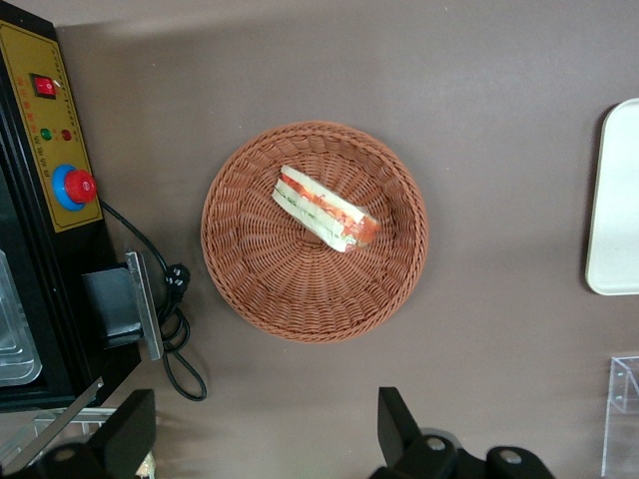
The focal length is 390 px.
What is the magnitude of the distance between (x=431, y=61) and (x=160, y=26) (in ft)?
1.16

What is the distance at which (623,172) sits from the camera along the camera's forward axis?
1.699 ft

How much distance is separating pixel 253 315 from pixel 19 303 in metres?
0.27

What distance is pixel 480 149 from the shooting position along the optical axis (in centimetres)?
52.0

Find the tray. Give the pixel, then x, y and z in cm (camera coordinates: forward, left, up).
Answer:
(615,199), at (52.7, -40.2, 6.2)

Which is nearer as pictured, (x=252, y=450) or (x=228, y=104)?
(x=228, y=104)

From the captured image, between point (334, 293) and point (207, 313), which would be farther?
point (207, 313)

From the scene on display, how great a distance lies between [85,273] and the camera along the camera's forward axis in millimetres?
484

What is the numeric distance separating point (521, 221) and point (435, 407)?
1.048 feet

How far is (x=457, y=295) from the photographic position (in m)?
0.57

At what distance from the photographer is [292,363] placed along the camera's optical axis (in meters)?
0.61

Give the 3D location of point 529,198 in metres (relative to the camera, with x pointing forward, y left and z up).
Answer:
(0.533, -0.287, 0.064)

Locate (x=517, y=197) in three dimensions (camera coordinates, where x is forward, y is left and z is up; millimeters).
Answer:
(533, -270, 65)

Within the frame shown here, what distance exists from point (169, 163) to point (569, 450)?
30.18 inches

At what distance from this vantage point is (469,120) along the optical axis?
0.51 metres

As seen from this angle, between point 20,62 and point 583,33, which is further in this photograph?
point 583,33

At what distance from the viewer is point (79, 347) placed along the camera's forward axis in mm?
461

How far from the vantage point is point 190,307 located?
591 millimetres
